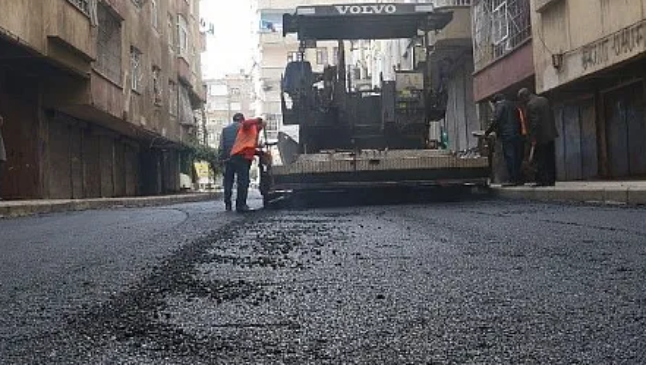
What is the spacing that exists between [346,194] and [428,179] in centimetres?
192

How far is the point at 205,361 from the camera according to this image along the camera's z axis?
2426mm

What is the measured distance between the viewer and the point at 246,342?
2666 mm

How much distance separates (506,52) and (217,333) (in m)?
19.3

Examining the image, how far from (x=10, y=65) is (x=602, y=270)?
629 inches

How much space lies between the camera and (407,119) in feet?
42.2

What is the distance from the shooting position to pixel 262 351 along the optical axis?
2541mm

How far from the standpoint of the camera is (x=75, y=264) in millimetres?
4773

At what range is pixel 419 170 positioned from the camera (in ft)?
39.1

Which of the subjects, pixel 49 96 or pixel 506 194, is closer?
pixel 506 194

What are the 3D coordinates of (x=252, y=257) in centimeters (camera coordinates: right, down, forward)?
(-41, 44, 504)

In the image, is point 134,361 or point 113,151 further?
point 113,151

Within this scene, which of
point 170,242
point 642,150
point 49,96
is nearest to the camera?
point 170,242

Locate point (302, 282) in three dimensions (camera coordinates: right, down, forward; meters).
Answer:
(-0.09, 0.45, 3.91)

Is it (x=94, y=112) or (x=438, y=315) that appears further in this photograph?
(x=94, y=112)

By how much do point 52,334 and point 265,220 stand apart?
20.0ft

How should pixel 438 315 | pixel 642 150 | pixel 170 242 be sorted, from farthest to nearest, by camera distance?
pixel 642 150 > pixel 170 242 > pixel 438 315

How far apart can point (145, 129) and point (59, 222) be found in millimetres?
18079

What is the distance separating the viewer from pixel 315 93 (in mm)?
12886

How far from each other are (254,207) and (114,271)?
9.78m

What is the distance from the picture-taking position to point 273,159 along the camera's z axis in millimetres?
13101

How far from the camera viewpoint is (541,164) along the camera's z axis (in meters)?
13.6

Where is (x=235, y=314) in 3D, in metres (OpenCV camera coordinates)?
(-0.32, 0.48, 3.13)
